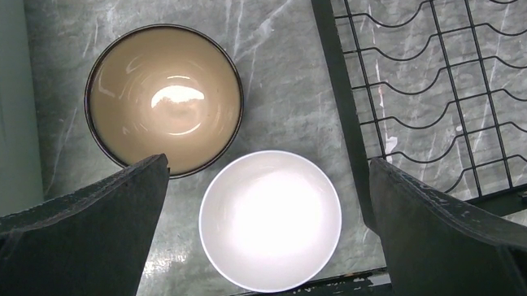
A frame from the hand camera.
(1) Looking at this frame, how far are the fingertips from the white bowl at pixel (271,214) (cm)? Number only.
Solution: 20.9
(2) can u tell if the brown bowl at pixel (163,98) is left or right of gripper
Solution: left
